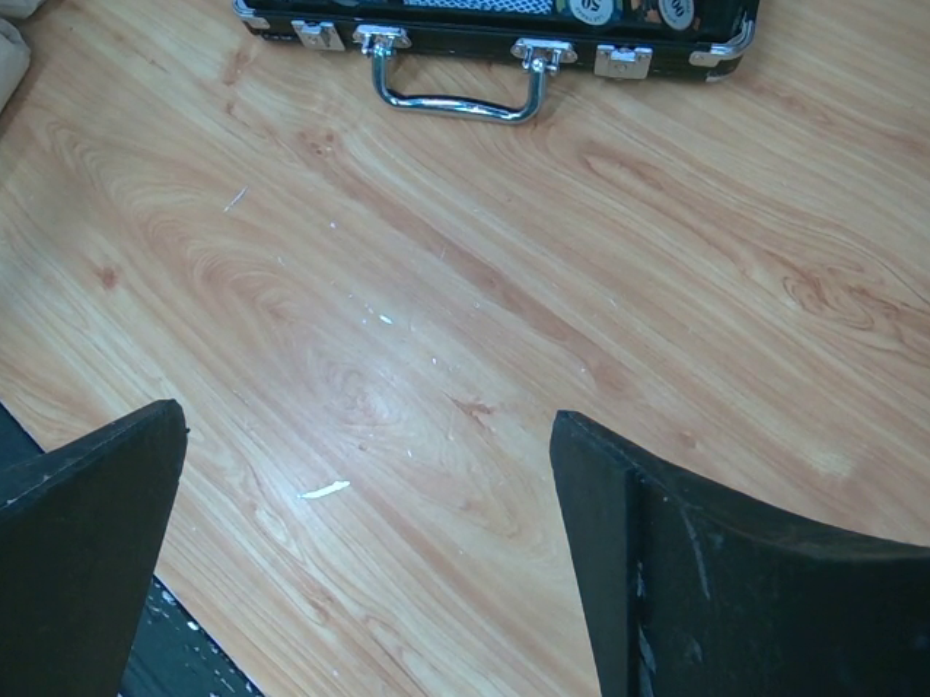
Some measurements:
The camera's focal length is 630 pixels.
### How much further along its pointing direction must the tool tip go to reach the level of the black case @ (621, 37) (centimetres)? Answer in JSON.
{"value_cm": 25.2}

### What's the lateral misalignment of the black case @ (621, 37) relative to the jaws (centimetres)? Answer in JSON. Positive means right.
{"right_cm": 12.7}

